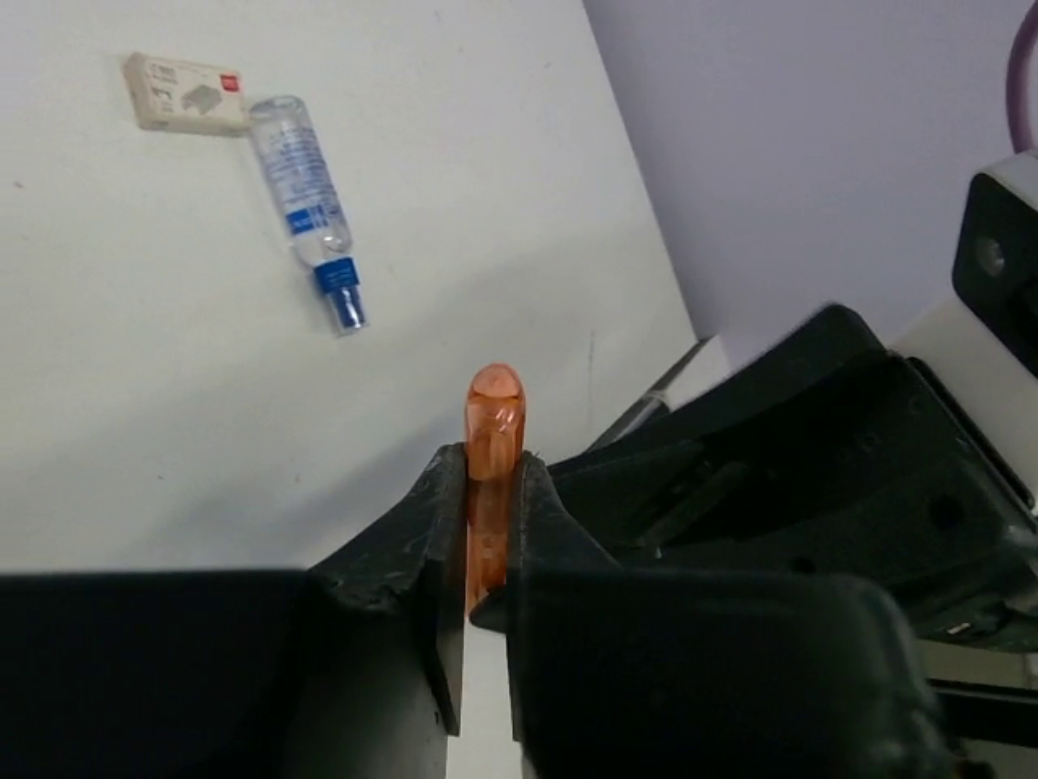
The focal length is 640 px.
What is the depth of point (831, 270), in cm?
69.3
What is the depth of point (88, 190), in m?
0.284
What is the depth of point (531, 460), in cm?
13.3
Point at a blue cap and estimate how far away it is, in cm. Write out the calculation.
Pixel: (336, 276)
Opposite edges: (332, 262), (351, 329)
Span in pixels = √((351 − 332)² + (329 − 262)²) = 70 px
True span ≈ 3.9 cm
Depth = focal length × true span ÷ span in pixels = 640 × 3.9 ÷ 70 = 35.7 cm
